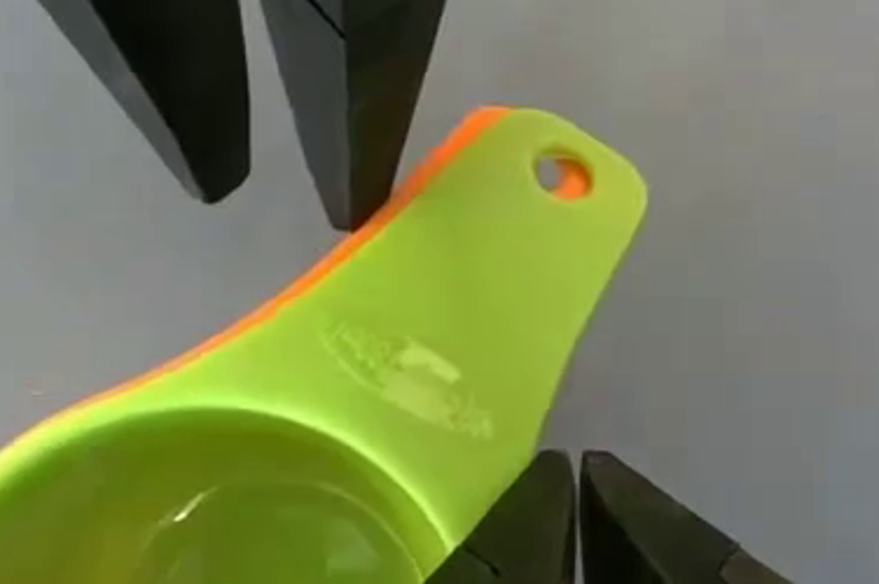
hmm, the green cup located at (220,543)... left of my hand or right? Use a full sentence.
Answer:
The green cup located at (220,543) lies to the gripper's left.
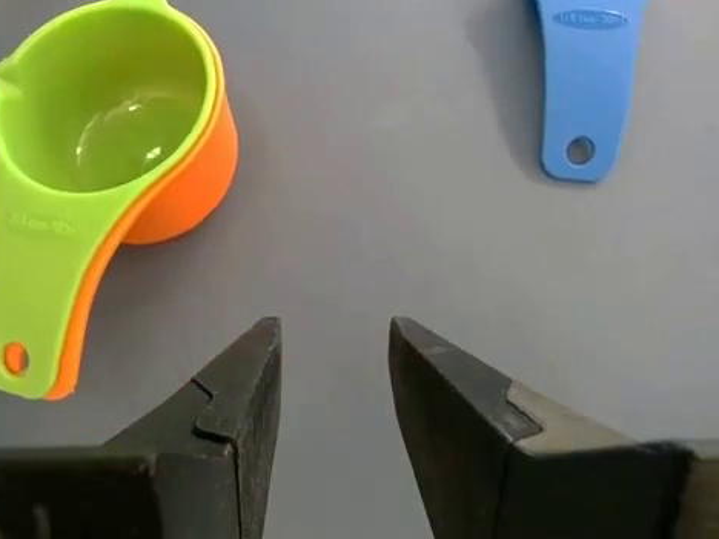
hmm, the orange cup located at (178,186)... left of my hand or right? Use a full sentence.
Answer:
The orange cup located at (178,186) lies to the gripper's left.
